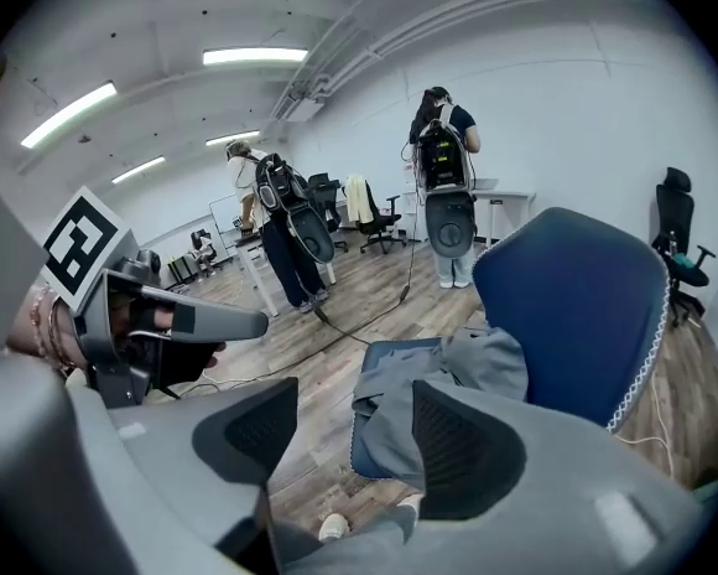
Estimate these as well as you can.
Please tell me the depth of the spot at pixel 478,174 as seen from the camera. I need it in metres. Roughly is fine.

approx. 1.9 metres

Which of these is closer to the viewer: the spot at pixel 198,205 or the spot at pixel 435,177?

the spot at pixel 435,177

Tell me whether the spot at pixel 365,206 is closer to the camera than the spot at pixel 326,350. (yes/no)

no

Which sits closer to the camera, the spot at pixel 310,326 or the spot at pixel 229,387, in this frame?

the spot at pixel 229,387

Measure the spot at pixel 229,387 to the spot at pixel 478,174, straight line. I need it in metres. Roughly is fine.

approx. 3.2 metres

